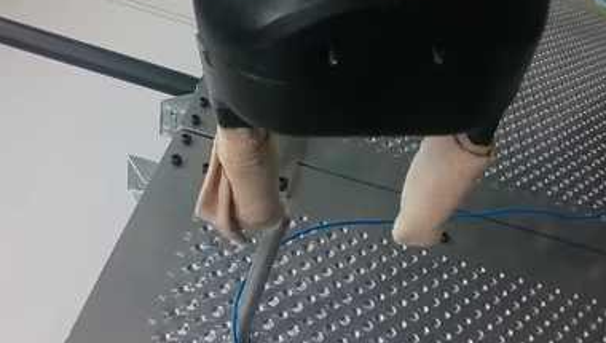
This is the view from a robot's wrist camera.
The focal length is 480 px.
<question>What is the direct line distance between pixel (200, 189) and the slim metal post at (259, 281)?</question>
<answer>0.182 m</answer>
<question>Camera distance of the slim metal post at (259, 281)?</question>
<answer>0.288 m</answer>
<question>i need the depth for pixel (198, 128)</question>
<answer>0.500 m</answer>
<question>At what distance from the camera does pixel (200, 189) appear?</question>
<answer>0.449 m</answer>
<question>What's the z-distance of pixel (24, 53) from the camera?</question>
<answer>1.553 m</answer>
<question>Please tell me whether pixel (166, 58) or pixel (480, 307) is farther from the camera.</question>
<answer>Pixel (166, 58)</answer>
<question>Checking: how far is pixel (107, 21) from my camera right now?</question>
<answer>1.695 m</answer>
